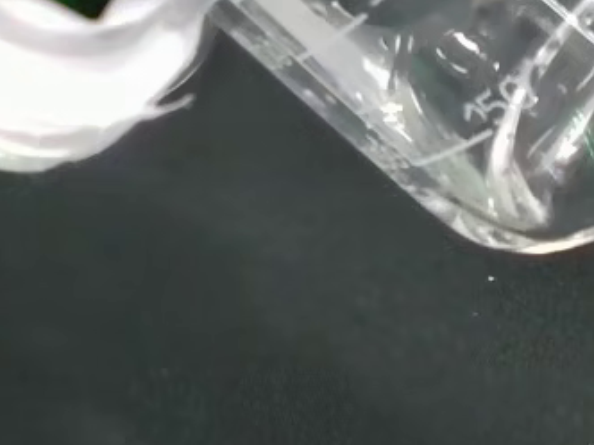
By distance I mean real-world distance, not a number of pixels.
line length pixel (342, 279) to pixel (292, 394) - 27 mm
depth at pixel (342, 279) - 234 mm
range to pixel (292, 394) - 224 mm
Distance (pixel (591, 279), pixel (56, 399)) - 116 mm
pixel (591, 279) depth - 238 mm
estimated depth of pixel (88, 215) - 236 mm
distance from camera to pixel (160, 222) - 237 mm
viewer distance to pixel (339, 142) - 247 mm
